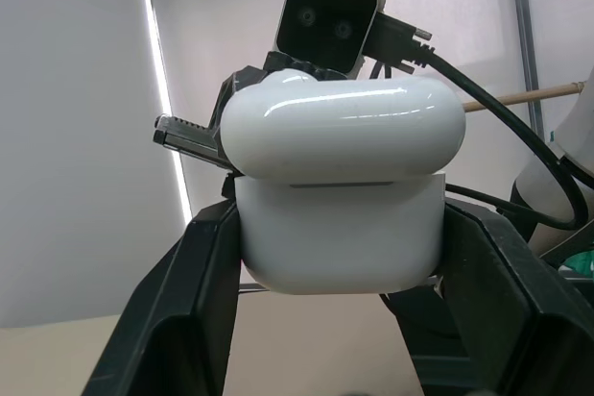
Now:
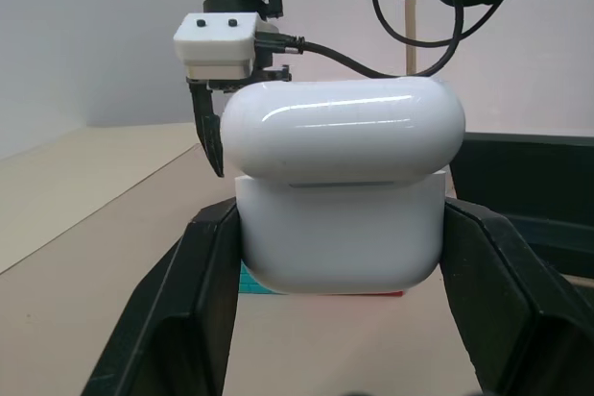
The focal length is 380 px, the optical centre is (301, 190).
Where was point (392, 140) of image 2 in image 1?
moved
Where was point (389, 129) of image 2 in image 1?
moved
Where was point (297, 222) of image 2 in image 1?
moved
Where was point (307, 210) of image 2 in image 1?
moved
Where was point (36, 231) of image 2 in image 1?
out of view
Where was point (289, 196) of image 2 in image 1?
moved
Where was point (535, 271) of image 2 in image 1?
on the gripper
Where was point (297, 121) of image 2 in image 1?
moved
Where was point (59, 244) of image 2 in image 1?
out of view
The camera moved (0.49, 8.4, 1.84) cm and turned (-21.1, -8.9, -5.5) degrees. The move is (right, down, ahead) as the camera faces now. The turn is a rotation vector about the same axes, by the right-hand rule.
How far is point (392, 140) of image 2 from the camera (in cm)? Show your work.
Same point in image 1: it moved, so can't triangulate
Estimated depth ~ 7.1 cm
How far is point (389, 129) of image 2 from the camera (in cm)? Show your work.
Same point in image 1: it moved, so can't triangulate
Estimated depth ~ 7.0 cm
